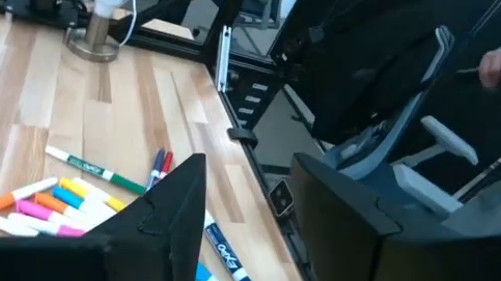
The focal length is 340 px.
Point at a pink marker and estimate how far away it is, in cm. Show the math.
Location: (28, 207)
Edge pixels: (15, 204), (85, 225)
Size in pixels = sqrt((85 - 15)**2 + (225 - 204)**2) = 73 px
True size ~ 7.4 cm
Distance = focal length * true size / size in pixels = 340 * 7.4 / 73 = 34.5 cm
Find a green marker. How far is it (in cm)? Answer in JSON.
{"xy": [54, 151], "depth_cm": 42.8}
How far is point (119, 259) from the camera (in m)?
0.038
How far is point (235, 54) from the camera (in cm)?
87.5
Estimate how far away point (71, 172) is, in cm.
41.7
